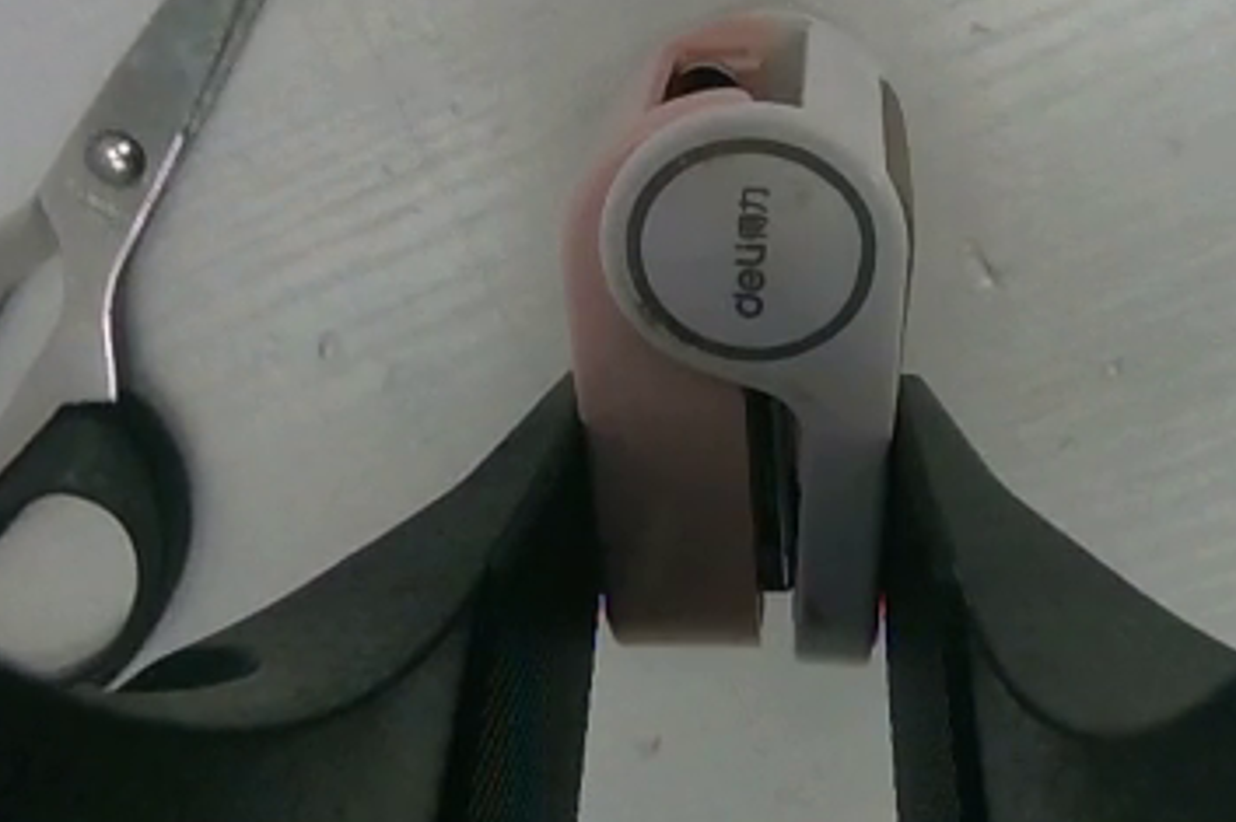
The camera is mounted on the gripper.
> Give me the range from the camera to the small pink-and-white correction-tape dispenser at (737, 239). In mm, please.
It's 112 millimeters away.
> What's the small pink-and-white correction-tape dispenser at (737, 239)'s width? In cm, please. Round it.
Maybe 3 centimeters.
